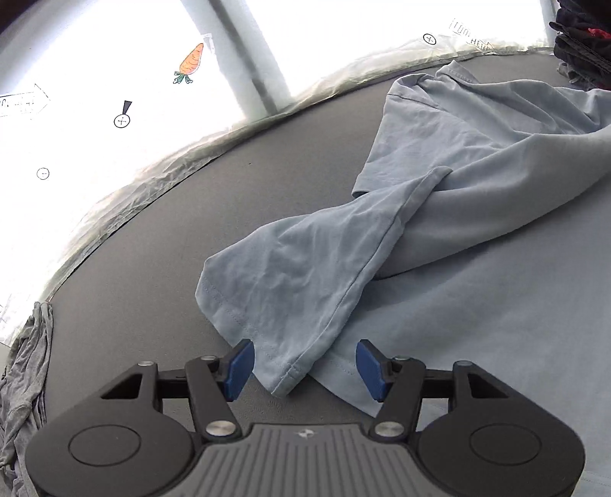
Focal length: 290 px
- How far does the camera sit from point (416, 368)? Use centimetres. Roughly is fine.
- ~9 centimeters
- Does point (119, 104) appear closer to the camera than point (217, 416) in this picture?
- No
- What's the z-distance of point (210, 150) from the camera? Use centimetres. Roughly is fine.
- ~44 centimeters
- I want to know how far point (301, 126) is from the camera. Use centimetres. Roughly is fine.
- ~42 centimeters
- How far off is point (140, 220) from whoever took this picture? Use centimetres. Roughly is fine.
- ~46 centimeters
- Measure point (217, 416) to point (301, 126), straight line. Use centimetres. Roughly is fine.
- ~45 centimeters
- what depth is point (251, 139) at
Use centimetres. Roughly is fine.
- ~45 centimeters
